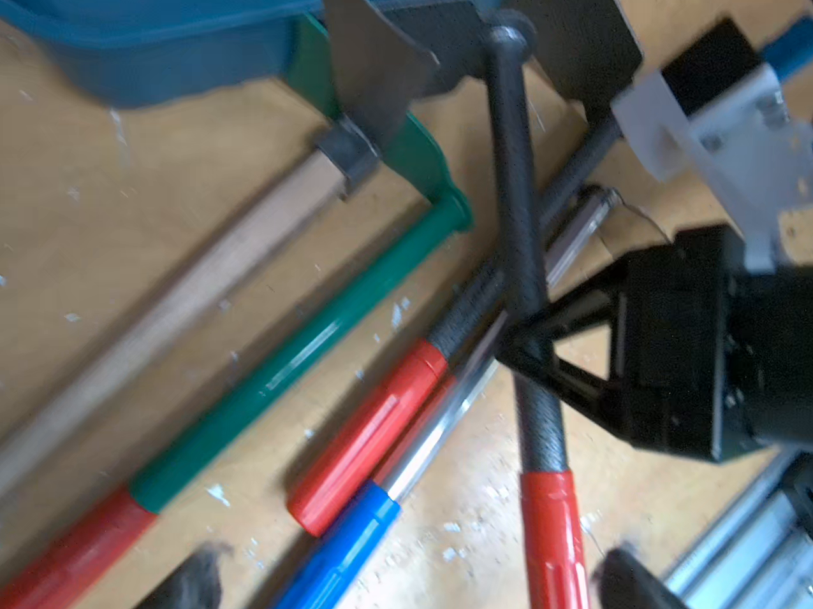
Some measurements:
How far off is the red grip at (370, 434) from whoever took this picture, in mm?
232 mm
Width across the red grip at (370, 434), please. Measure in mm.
27 mm
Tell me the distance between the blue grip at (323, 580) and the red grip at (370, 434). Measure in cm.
7.1 cm
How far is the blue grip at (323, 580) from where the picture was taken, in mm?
215 mm
